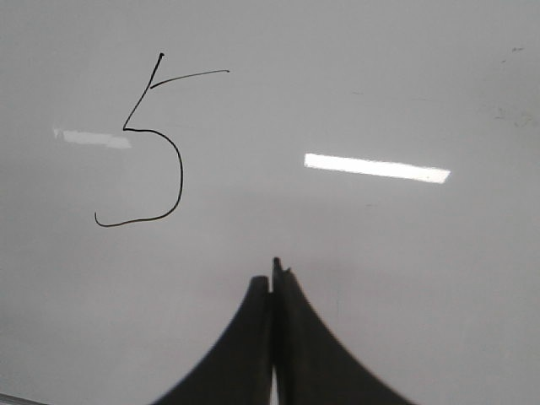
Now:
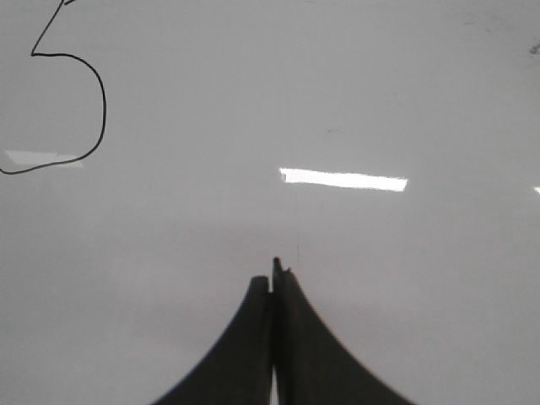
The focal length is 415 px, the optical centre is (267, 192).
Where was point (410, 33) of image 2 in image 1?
[445, 124]
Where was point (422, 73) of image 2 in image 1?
[453, 160]
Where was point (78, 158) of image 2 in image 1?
[160, 216]
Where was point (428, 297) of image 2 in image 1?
[448, 352]
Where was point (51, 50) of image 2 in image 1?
[140, 126]
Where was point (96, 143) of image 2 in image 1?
[175, 204]
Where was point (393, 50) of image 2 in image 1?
[429, 138]
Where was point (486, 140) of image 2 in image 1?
[508, 222]
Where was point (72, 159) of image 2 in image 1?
[156, 217]
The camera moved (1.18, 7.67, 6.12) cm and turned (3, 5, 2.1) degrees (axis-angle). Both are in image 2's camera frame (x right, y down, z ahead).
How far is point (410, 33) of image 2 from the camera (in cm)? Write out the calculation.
Match in image 1: (445, 124)
Lens distortion: small
With the camera's turn undone = (445, 124) rotated by (-3, -5, -2.1) degrees = (400, 142)
Disparity in y = 142 - 33 = 109 px
Pixels from centre = 142 - 192 = -50 px
Depth = (focal length × move down - pixels from centre × move ahead) / disparity = (415 × 7.67 - (-50) × 6.12) / 109 = (3183.05 - (-306)) / 109 = 3489.05 / 109 = 32.0 cm
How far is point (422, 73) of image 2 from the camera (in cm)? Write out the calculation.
Match in image 1: (453, 160)
Lens distortion: small
With the camera's turn undone = (453, 160) rotated by (-3, -5, -2.1) degrees = (410, 177)
Disparity in y = 177 - 73 = 104 px
Pixels from centre = 177 - 192 = -15 px
Depth = (focal length × move down - pixels from centre × move ahead) / disparity = (415 × 7.67 - (-15) × 6.12) / 104 = (3183.05 - (-91.8)) / 104 = 3274.85 / 104 = 31.5 cm
